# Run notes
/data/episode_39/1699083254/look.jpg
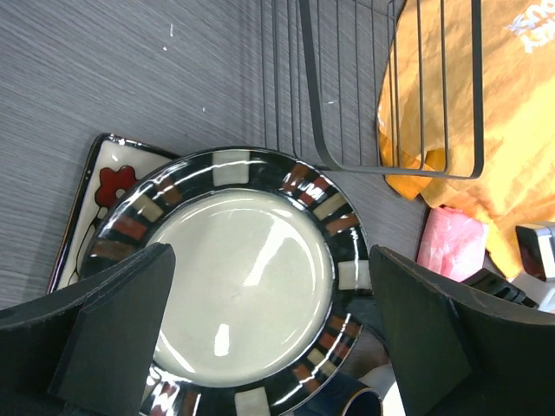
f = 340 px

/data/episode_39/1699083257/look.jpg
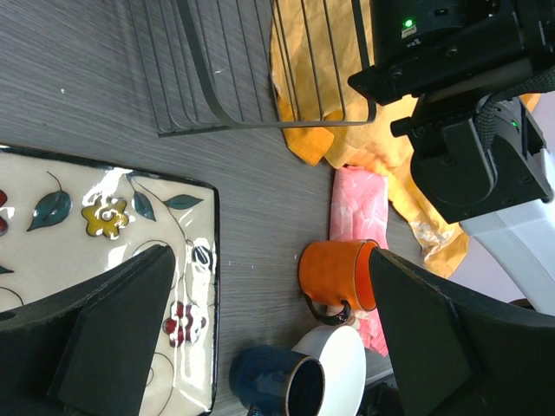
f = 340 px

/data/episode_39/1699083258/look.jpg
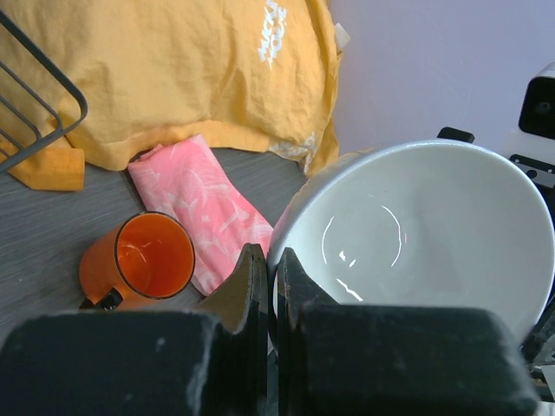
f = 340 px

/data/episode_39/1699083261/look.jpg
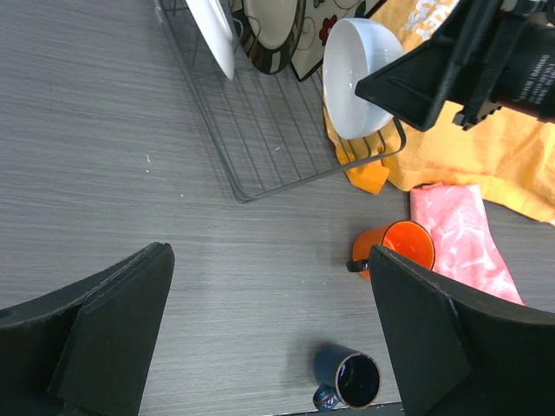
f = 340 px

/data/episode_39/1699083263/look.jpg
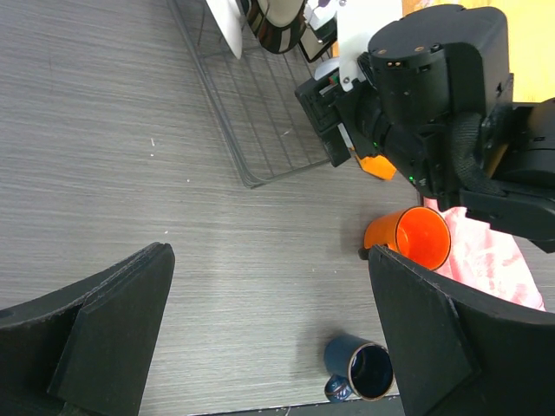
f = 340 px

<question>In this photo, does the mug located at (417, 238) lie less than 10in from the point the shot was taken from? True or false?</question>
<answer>false</answer>
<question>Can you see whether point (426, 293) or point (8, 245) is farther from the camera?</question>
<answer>point (8, 245)</answer>
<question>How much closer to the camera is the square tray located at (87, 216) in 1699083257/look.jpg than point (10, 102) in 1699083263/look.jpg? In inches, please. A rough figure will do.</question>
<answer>6in</answer>
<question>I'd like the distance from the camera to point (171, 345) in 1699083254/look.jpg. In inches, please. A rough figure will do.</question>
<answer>approximately 10in</answer>
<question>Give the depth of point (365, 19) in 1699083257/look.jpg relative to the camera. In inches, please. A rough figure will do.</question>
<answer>approximately 16in</answer>
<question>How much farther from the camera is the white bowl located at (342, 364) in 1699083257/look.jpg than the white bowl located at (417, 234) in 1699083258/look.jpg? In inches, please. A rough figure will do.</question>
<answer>9in</answer>
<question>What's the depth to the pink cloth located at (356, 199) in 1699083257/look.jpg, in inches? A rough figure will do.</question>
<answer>approximately 20in</answer>
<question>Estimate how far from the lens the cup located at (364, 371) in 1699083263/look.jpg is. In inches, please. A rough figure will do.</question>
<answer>approximately 17in</answer>
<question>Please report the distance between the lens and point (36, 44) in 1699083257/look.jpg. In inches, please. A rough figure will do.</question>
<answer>approximately 9in</answer>
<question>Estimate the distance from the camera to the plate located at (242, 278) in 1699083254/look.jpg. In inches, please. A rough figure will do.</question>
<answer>approximately 11in</answer>
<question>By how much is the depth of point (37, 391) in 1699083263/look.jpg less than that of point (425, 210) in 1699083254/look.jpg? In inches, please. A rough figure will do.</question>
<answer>18in</answer>
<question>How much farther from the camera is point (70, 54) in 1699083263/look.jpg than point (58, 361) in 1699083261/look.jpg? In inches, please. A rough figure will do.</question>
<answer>14in</answer>
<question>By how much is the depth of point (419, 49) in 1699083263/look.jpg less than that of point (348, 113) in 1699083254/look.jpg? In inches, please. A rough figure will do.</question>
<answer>9in</answer>
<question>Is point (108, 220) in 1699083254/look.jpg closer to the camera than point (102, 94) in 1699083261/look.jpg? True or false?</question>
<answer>true</answer>
